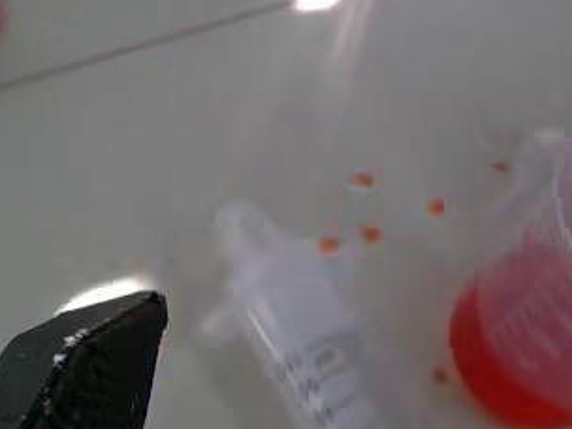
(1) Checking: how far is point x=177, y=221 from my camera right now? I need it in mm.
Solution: 279mm
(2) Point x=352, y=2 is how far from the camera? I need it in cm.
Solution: 37.2cm
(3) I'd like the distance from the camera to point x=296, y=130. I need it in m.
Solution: 0.316m
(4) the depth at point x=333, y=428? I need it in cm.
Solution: 21.0cm
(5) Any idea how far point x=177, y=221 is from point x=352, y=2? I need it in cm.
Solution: 15.9cm
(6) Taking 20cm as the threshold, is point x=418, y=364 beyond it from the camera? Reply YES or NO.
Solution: YES
